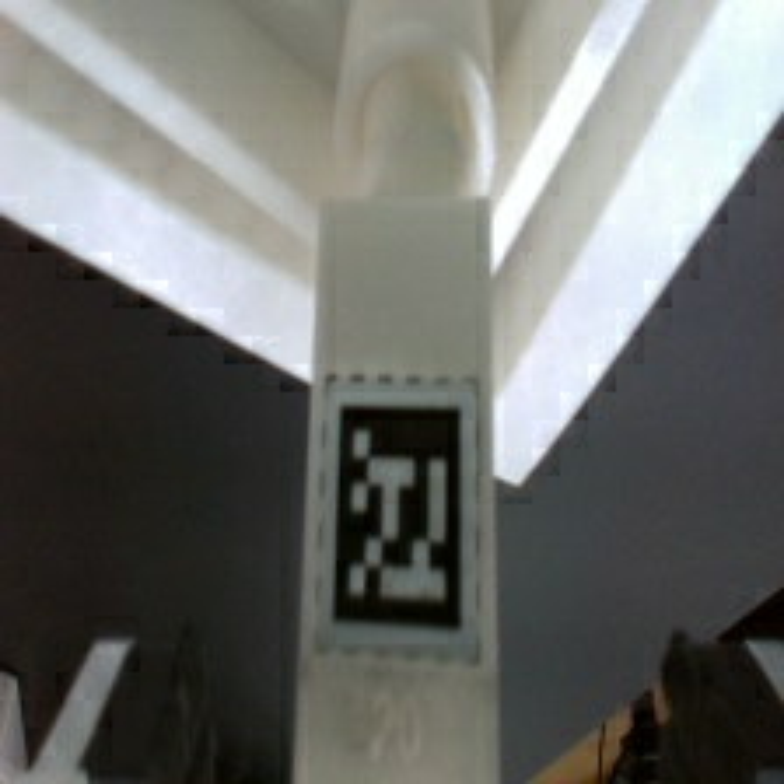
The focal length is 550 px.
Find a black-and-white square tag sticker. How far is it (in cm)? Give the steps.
Pixel: (397, 565)
Edge pixels: (322, 518), (473, 521)
Apparent size = √((473 − 322)² + (521 − 518)²) = 151 px
Real size ≈ 2.4 cm
Depth = focal length × real size / apparent size = 550 × 2.4 / 151 = 8.7 cm
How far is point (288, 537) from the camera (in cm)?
24.4
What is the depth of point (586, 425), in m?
0.197
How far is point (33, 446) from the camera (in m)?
0.223
